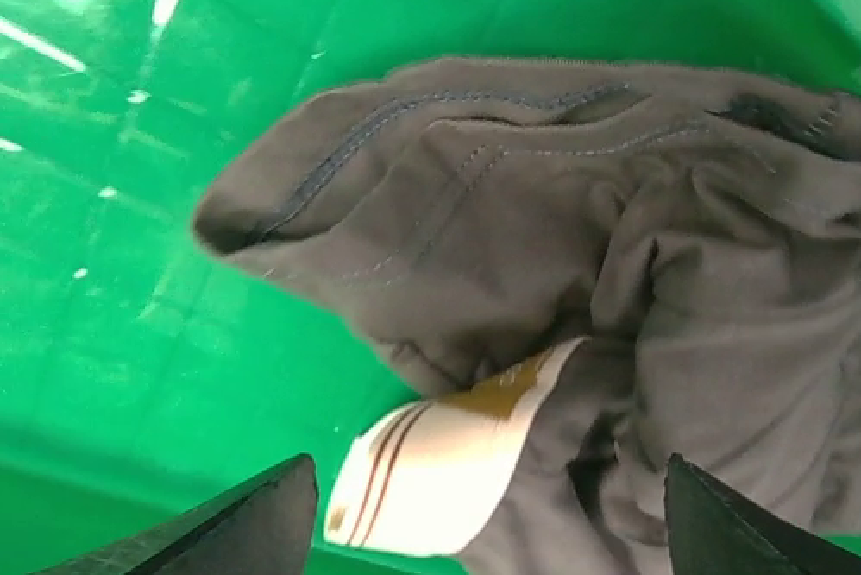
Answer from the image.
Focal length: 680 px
(1) Euclidean distance, fingertips → the cloth at 622,266? A rough figure will do. Say it as you would aloud.
Solution: fifty-four millimetres
